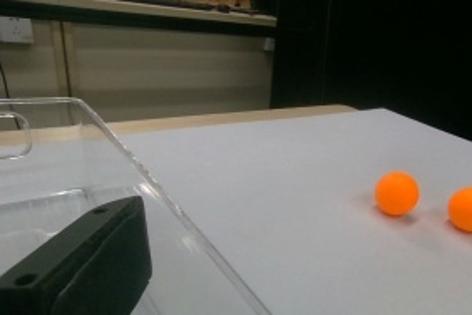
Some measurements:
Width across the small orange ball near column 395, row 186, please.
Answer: That'd be about 0.036 metres.
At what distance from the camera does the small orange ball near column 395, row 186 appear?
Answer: I'd say 0.321 metres.
